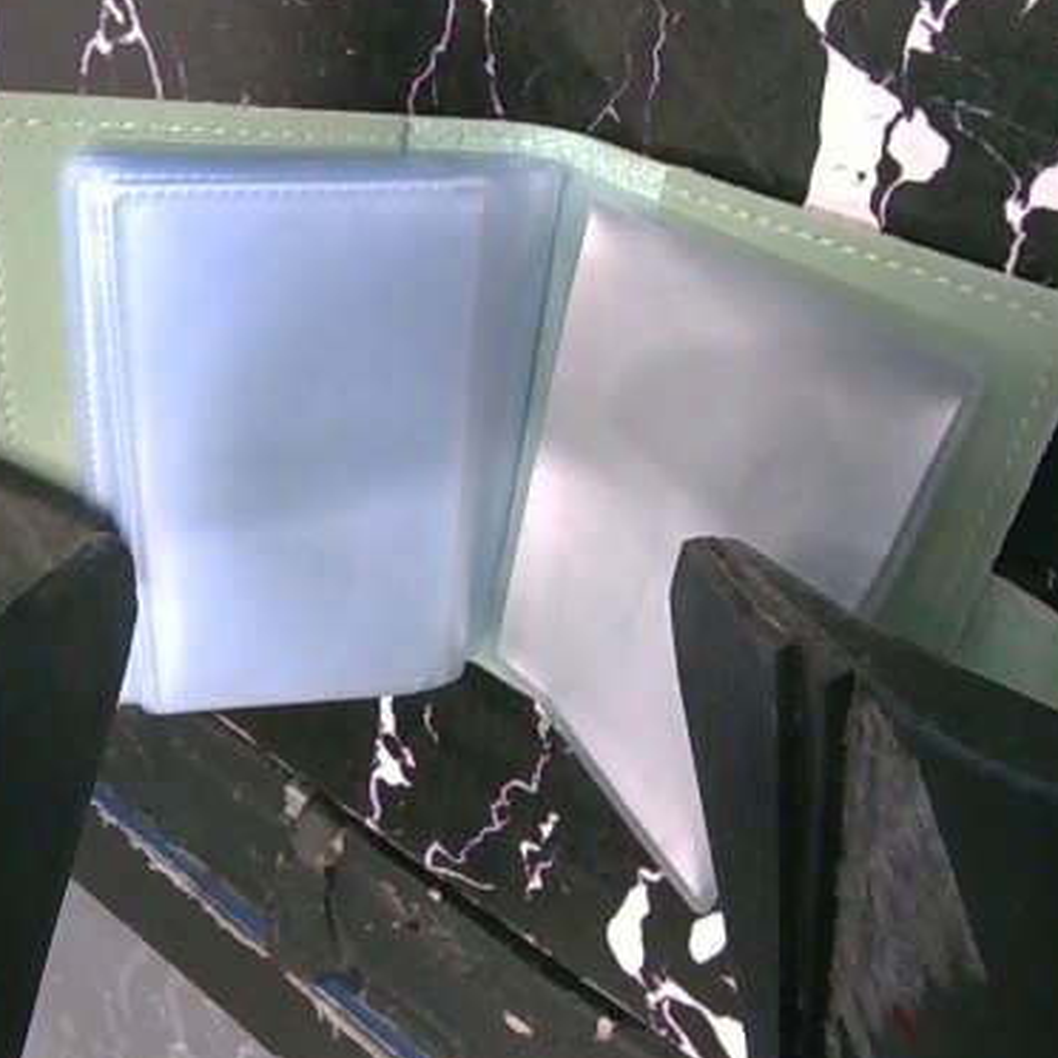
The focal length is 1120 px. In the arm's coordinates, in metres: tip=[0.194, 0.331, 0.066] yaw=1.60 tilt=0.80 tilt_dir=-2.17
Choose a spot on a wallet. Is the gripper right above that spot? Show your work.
Wallet: pixel (408, 388)
Where the gripper would land: (577, 447)
Error right in the picture ≈ -0.017 m
Error up in the picture ≈ 0.012 m
Picture right, in the arm's axes = (cos(yaw), sin(yaw)) = (cos(1.60), sin(1.60)) = (-0.029, 1.000)
Picture up, in the arm's axes = (-sin(yaw), cos(yaw)) = (-1.000, -0.029)
Move = error right × picture right + error up × picture up = -0.017 × (-0.029, 1.000) + 0.012 × (-1.000, -0.029) = (-0.012, -0.017) m
Goal = tip + move = (0.194, 0.331) + (-0.012, -0.017) = (0.182, 0.314) m
Distance to move = √((-0.012)² + (-0.017)²) = 0.021 m
Lined up (within 0.02 m)? 0.021 ≥ 0.02, so no
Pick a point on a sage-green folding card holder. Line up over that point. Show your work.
Sage-green folding card holder: pixel (698, 291)
Where the gripper would land: (577, 447)
Error right in the picture ≈ 0.019 m
Error up in the picture ≈ 0.030 m
Picture right, in the arm's axes = (cos(yaw), sin(yaw)) = (cos(1.60), sin(1.60)) = (-0.029, 1.000)
Picture up, in the arm's axes = (-sin(yaw), cos(yaw)) = (-1.000, -0.029)
Move = error right × picture right + error up × picture up = 0.019 × (-0.029, 1.000) + 0.030 × (-1.000, -0.029) = (-0.031, 0.018) m
Goal = tip + move = (0.194, 0.331) + (-0.031, 0.018) = (0.163, 0.349) m
Distance to move = √((-0.031)² + 0.018²) = 0.036 m
Lined up before the move (within 0.02 m)? 0.036 ≥ 0.02, so no
